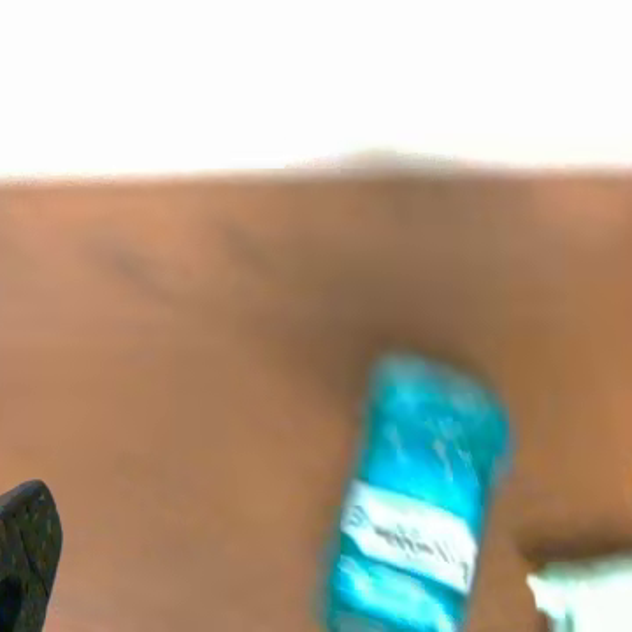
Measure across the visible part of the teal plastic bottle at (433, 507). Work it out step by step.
Real size ≈ 7.4 cm
Opposite edges: (348, 488), (485, 520)
Size in the image = √((485 − 348)² + (520 − 488)²) = 141 px
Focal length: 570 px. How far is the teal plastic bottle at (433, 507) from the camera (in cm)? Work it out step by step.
Depth = focal length × real size ÷ size in the image = 570 × 7.4 ÷ 141 = 29.9 cm
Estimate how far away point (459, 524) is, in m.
0.288
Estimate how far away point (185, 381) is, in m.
0.323
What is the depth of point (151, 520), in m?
0.290
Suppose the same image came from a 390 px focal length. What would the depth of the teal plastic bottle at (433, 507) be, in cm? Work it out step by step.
Depth = focal length × real size ÷ size in the image = 390 × 7.4 ÷ 141 = 20.5 cm
